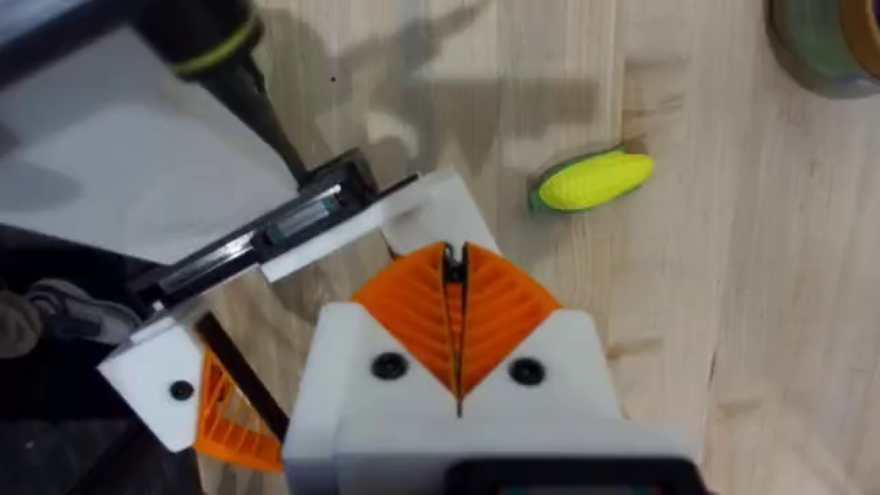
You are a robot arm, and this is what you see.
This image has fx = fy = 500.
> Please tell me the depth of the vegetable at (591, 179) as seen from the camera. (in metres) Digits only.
0.352
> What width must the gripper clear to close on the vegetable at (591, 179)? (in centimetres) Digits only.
3.6
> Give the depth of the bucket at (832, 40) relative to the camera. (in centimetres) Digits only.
29.6
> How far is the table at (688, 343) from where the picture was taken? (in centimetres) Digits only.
41.7
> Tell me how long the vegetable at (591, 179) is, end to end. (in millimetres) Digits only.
90
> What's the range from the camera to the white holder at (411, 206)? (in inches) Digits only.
7.9
